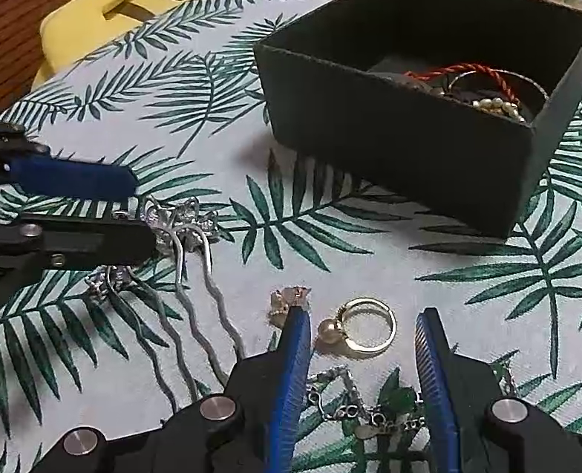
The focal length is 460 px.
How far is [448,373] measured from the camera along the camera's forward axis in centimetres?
9.0

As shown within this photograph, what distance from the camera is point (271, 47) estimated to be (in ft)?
0.609

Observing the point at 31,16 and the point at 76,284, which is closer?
the point at 76,284

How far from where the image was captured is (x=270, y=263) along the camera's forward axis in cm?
18.1

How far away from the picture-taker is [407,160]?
17.4 cm

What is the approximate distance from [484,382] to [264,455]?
0.047 meters

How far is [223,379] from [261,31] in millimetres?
278

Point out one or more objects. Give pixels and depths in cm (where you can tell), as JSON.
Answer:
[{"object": "pink earring", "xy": [292, 301]}, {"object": "gold pearl ring", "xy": [362, 326]}, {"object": "black open box", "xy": [410, 140], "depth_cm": 16.5}, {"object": "red cord bracelet", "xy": [480, 68]}, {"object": "yellow cushion", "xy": [121, 7], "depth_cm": 63.7}, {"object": "silver rhinestone hair comb", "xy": [184, 226], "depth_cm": 20.2}]

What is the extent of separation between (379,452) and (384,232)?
3.47 inches

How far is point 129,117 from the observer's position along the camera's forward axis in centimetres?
28.0

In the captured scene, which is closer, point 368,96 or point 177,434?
point 177,434

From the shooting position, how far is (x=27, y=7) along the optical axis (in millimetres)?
717

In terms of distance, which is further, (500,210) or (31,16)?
(31,16)

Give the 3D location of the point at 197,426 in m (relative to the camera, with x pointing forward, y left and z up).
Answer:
(0.077, 0.018, -0.034)

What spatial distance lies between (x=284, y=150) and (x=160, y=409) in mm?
138

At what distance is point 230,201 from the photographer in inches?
8.23

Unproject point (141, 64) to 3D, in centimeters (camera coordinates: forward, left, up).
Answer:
(33.5, 12.4, 13.4)

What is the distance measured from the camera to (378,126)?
171mm
